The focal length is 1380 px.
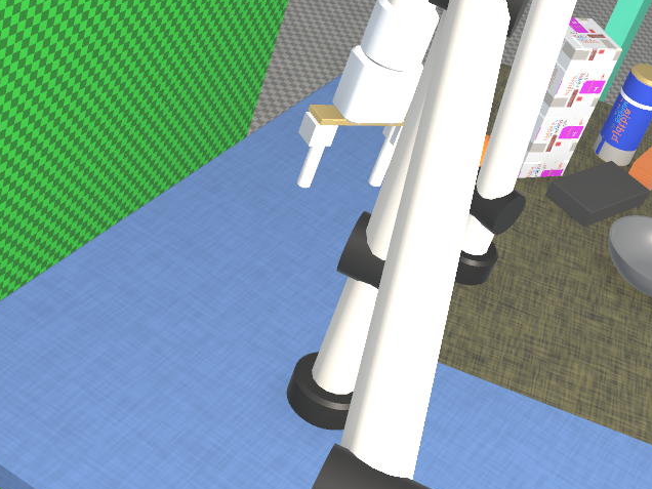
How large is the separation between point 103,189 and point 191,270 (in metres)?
0.371

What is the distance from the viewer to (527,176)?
174.1 cm

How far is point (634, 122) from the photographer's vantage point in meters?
1.784

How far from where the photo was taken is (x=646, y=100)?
1764 mm

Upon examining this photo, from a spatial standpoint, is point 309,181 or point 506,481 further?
point 506,481

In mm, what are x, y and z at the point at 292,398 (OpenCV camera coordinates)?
(-31, 143, 1286)

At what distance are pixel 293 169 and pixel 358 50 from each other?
1.544 feet

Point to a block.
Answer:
(651, 166)

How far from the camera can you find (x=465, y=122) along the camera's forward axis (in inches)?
35.06

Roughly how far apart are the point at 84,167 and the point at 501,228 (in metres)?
0.516

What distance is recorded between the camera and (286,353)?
4.437ft

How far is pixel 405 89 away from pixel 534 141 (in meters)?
0.572

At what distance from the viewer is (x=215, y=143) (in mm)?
1987

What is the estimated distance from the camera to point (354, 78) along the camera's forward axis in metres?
1.146

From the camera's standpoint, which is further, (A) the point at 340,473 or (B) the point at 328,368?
(B) the point at 328,368

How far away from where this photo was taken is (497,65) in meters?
0.932

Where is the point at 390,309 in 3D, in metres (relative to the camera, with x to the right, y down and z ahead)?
(0.038, 0.038, 0.818)

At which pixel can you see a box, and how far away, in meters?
(597,193), 1.715 meters

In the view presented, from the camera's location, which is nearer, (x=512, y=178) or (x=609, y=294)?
(x=512, y=178)

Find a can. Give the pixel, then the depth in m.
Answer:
[630, 114], 1.779 m
